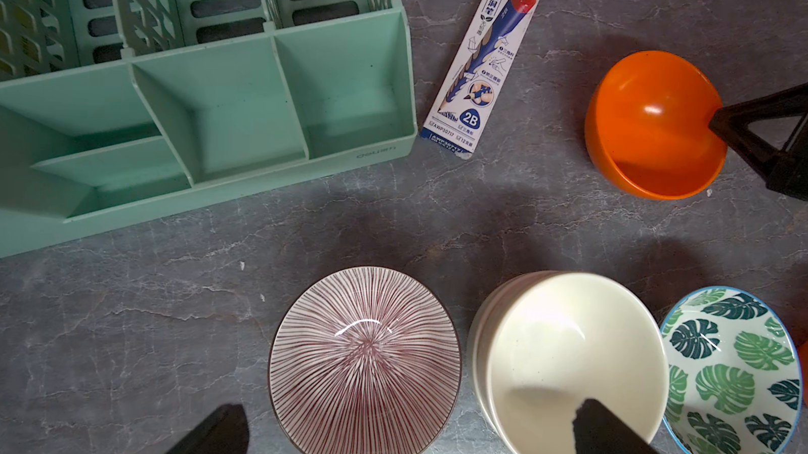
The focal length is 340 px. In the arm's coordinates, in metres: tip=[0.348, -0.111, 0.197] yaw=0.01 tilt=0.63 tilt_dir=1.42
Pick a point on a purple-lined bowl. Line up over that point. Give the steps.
Purple-lined bowl: at (366, 370)
Going straight down, the gripper lands at: (384, 333)
Error right in the picture ≈ -0.012 m
Error up in the picture ≈ -0.025 m
Picture right, in the arm's axes = (cos(yaw), sin(yaw)) = (cos(0.01), sin(0.01)) = (1.000, 0.010)
Picture up, in the arm's axes = (-sin(yaw), cos(yaw)) = (-0.010, 1.000)
Move = error right × picture right + error up × picture up = -0.012 × (1.000, 0.010) + (-0.025) × (-0.010, 1.000) = (-0.012, -0.025) m
New position = tip + move = (0.348, -0.111) + (-0.012, -0.025) = (0.336, -0.136) m
Distance to move = √((-0.012)² + (-0.025)²) = 0.028 m
Already lined up (within 0.02 m)? 0.028 ≥ 0.02, so no
